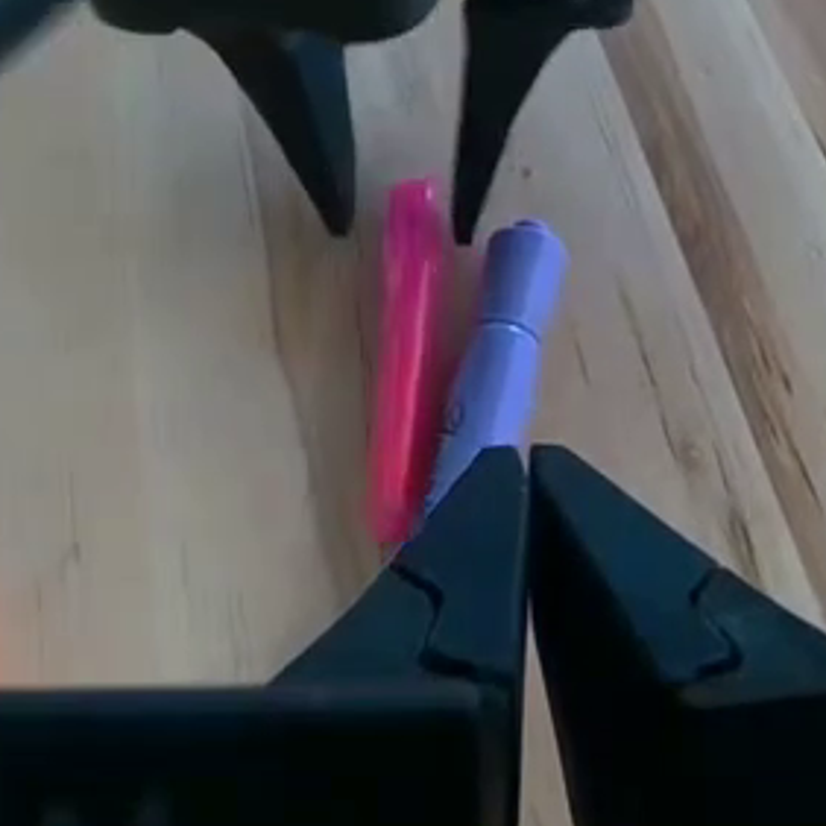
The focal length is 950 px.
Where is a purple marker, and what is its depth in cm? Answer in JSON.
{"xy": [525, 262], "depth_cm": 21.1}
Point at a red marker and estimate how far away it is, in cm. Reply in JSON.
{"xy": [408, 393], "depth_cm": 20.5}
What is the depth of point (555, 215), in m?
0.234
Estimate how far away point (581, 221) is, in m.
0.233
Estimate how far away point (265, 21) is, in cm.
12.4
